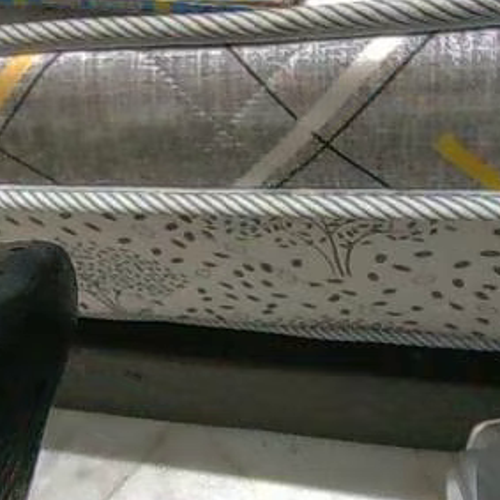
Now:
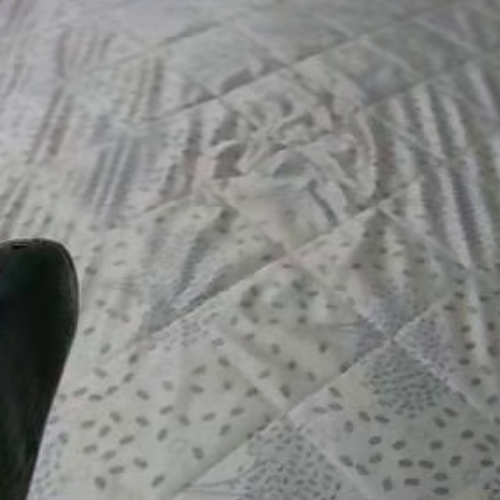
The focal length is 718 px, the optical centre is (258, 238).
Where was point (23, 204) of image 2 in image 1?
out of view
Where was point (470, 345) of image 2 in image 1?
out of view
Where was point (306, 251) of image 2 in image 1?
out of view
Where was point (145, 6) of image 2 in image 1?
out of view
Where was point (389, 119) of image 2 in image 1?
out of view
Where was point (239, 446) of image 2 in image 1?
out of view
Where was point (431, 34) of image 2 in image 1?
out of view
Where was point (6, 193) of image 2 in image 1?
out of view
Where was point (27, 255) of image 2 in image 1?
on the gripper
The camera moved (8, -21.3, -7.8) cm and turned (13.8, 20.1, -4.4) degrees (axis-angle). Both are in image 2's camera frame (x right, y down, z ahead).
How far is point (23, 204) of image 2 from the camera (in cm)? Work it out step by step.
In image 1: out of view, so can't triangulate
Depth ≈ 53.7 cm
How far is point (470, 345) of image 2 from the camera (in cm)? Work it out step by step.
In image 1: out of view, so can't triangulate
Depth ≈ 48.1 cm
